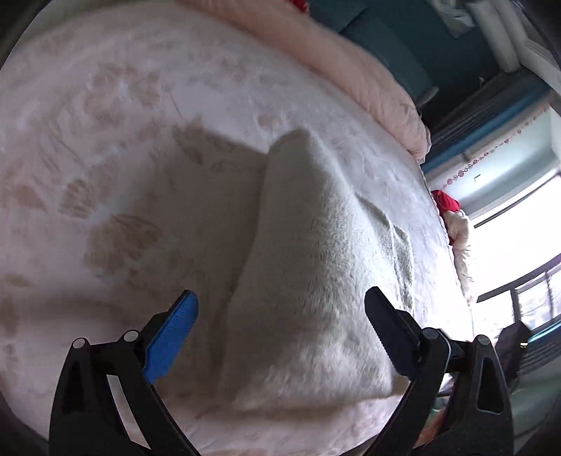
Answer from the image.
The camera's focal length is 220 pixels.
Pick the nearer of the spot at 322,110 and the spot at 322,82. The spot at 322,110.
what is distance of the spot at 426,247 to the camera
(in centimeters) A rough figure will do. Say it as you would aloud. Fifty-seven centimetres.
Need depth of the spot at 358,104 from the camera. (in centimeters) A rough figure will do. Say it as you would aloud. Eighty-four centimetres.
